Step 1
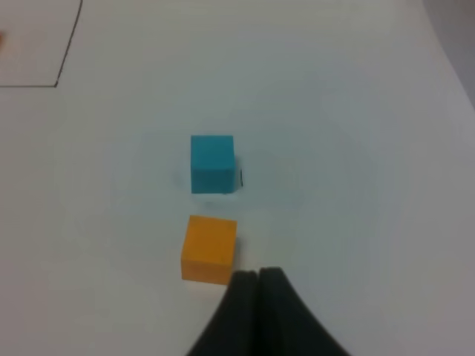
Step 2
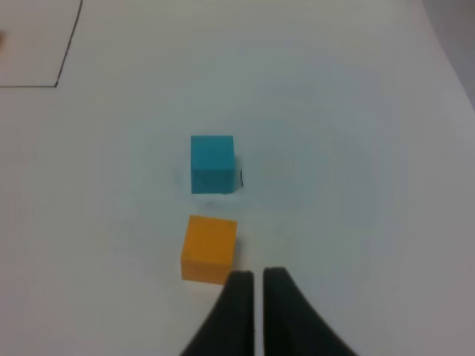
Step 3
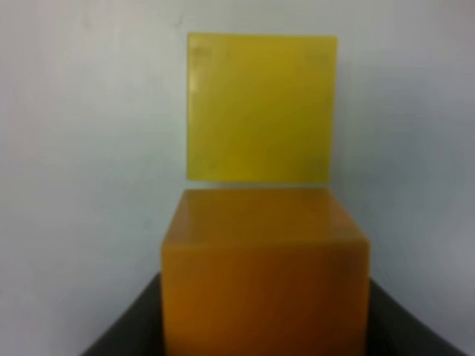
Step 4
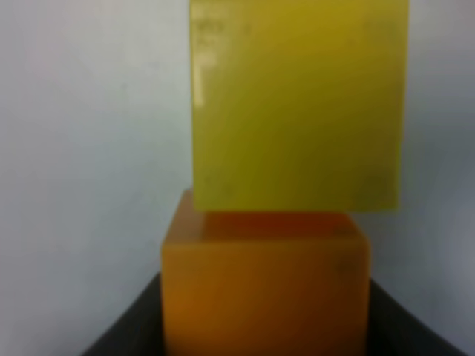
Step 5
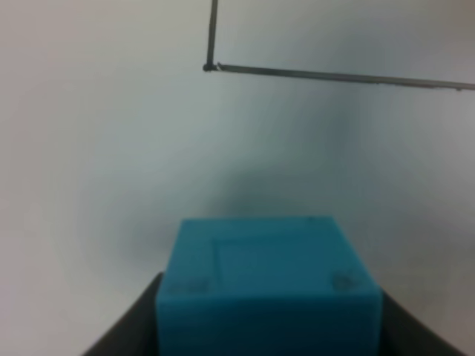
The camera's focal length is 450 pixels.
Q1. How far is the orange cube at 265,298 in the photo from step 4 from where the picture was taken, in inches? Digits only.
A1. 3.6

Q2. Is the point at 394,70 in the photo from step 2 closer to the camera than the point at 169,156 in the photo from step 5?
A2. No

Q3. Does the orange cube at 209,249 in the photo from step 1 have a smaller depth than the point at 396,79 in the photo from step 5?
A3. No

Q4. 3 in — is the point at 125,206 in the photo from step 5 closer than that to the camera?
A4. No

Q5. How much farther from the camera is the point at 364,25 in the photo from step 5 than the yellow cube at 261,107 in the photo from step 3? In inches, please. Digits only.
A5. 1.8

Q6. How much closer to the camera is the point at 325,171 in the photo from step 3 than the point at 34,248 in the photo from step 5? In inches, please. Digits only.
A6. 2.2

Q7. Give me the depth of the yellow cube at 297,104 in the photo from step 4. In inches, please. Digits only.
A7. 3.3

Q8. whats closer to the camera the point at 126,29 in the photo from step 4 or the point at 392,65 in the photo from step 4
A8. point at 392,65 in the photo from step 4

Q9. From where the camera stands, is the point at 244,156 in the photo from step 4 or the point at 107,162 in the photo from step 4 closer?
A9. point at 244,156 in the photo from step 4

